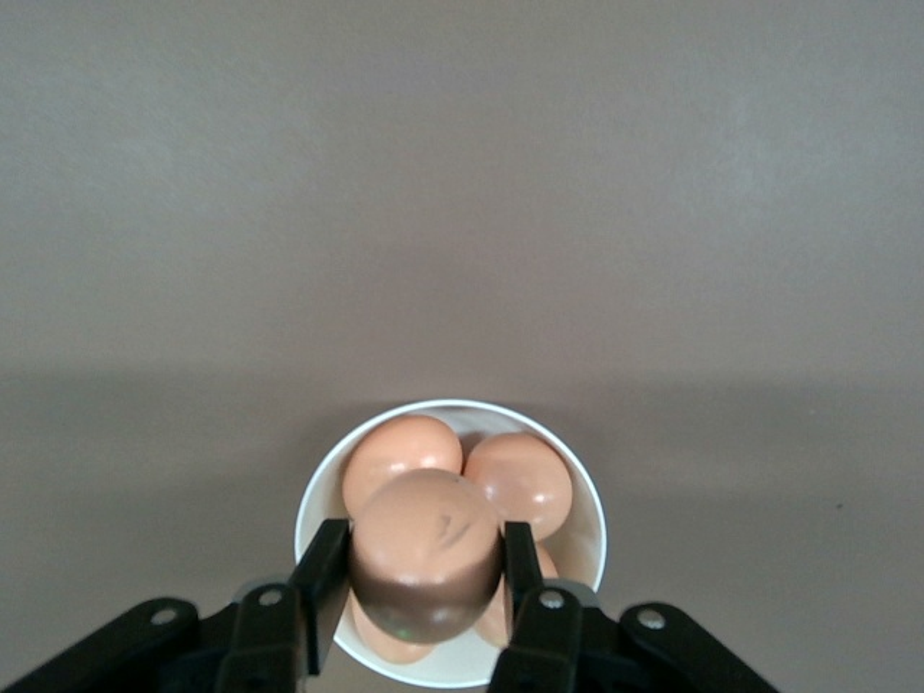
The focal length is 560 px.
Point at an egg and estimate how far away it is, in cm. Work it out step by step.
Pixel: (406, 443)
Edge pixels: (342, 481), (455, 433)
Size in the image = √((455 − 342)² + (481 − 433)²) = 123 px
Real size ≈ 4.8 cm
Depth = focal length × real size / size in the image = 560 × 4.8 / 123 = 21.9 cm
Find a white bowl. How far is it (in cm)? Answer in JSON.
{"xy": [459, 663], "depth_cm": 22.5}
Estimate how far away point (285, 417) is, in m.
0.250
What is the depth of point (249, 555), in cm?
25.9
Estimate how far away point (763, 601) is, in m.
0.268
